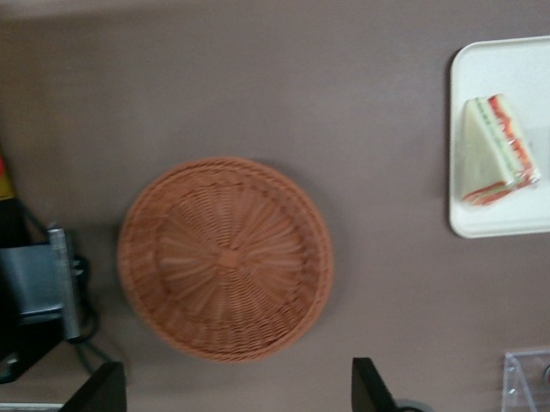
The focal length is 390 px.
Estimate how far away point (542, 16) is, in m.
0.505
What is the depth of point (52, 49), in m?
0.516
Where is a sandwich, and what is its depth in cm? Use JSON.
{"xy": [496, 151], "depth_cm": 47.4}
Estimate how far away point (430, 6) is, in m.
0.502
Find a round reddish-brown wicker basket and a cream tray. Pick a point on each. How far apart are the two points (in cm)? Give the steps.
Round reddish-brown wicker basket: at (227, 256), depth ≈ 56.9 cm
Cream tray: at (529, 70), depth ≈ 52.0 cm
Offset in the image plane ≈ 48.8 cm
Depth offset = 56.9 − 52.0 = 4.9 cm
Distance = √(offset in the image plane² + depth offset²) = √(48.8² + 4.9²) = 49.0 cm
